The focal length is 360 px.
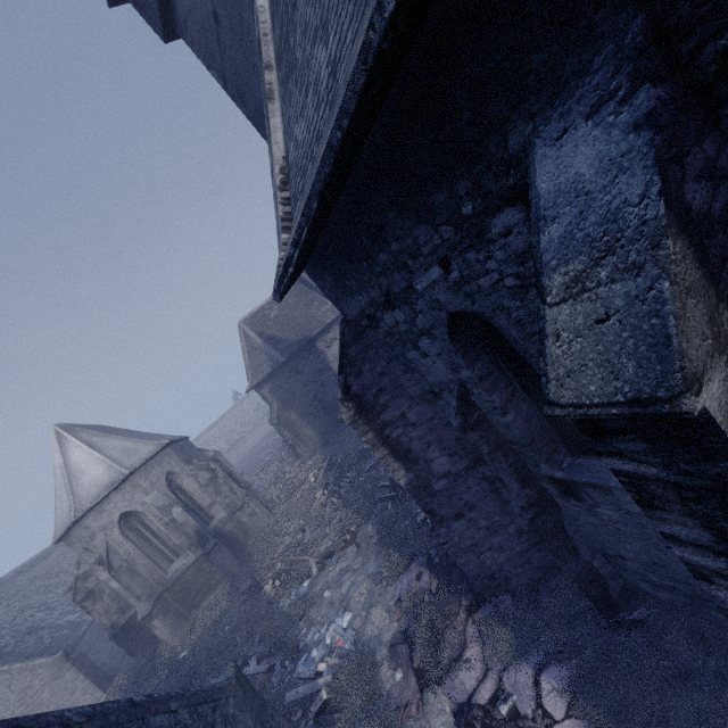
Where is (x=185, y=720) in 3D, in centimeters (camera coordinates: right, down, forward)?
(-199, 399, 407)

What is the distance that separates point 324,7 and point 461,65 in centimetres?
204

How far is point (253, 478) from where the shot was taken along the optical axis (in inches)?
1561

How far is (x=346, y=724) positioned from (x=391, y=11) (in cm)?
1026

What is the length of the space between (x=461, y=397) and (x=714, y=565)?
10.3ft

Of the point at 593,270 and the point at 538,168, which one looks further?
the point at 538,168

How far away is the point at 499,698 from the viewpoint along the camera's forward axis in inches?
224

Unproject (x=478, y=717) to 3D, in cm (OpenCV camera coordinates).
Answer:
(177, 548, 565)

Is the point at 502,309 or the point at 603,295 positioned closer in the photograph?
the point at 603,295

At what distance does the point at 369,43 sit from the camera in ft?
6.38

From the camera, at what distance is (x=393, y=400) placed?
237 inches

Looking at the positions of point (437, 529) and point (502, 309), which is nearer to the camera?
point (502, 309)

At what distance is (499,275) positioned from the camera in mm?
3191

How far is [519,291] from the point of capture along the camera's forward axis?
3.16m

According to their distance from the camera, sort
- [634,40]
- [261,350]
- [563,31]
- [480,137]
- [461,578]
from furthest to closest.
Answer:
[261,350] > [461,578] > [480,137] > [563,31] > [634,40]

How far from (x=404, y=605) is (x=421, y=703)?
6.78 ft

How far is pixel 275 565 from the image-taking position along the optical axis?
15.5m

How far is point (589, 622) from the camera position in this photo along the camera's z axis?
537cm

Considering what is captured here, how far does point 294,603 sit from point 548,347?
13452 mm

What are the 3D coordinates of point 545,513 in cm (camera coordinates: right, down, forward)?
(261, 216, 525)

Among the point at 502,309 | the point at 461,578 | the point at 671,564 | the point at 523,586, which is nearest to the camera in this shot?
the point at 502,309

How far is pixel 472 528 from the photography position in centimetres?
652

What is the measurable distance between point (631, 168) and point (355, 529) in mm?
14276
